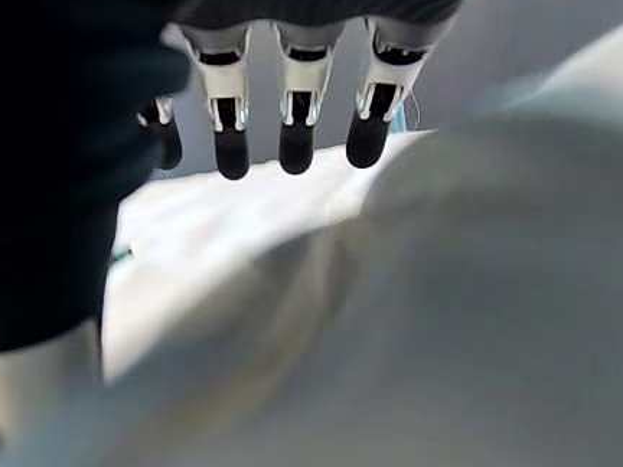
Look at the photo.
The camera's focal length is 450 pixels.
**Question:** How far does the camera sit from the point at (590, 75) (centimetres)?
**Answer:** 17.4

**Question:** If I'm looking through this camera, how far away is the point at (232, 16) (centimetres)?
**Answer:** 8.7

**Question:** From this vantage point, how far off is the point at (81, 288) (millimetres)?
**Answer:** 74

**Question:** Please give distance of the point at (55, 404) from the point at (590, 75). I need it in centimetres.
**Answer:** 19.7

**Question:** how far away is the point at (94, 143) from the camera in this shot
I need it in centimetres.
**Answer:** 6.2

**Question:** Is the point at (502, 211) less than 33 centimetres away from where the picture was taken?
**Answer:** Yep

